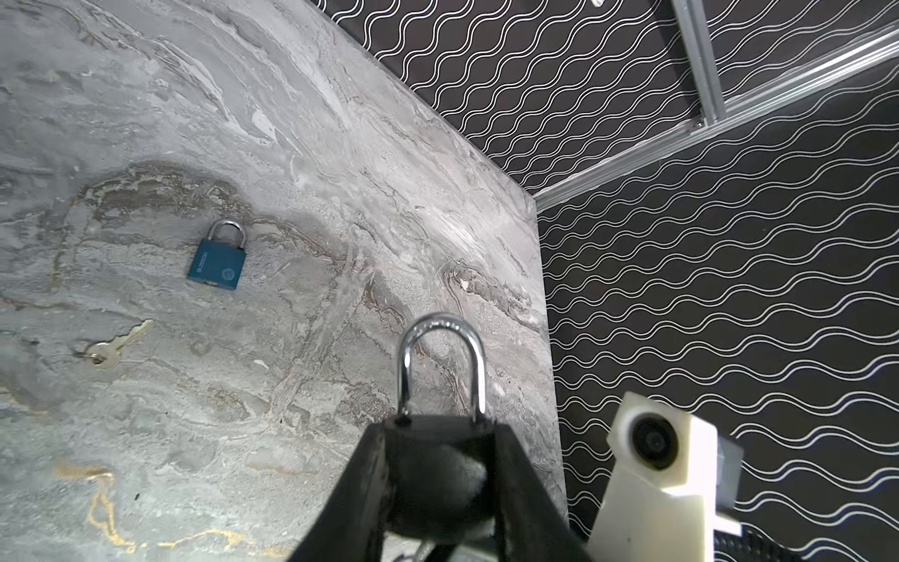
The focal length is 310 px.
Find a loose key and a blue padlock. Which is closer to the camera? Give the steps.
Loose key: at (111, 348), depth ~ 22.9 cm
Blue padlock: at (217, 265), depth ~ 27.9 cm
Compare the depths: 22.9 < 27.9
Answer: loose key
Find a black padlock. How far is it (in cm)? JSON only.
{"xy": [440, 467], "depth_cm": 7.8}
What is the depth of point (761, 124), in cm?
59.0
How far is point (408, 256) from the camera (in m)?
0.467
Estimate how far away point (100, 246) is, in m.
0.240
